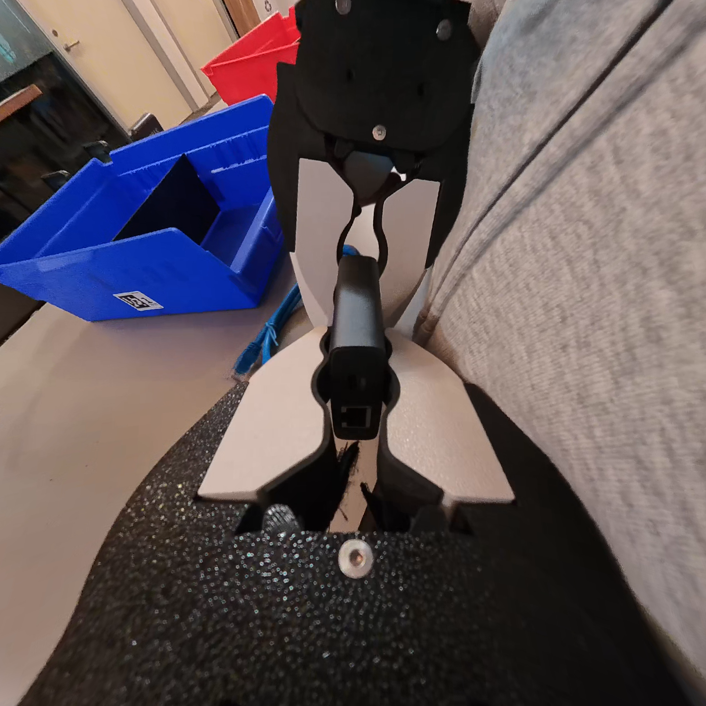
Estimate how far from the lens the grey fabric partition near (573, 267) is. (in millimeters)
66 mm
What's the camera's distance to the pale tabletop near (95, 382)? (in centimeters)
31.1 cm
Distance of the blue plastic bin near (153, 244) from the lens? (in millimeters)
220 mm
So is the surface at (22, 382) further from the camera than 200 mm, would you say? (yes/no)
Yes
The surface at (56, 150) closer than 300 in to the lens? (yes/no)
Yes
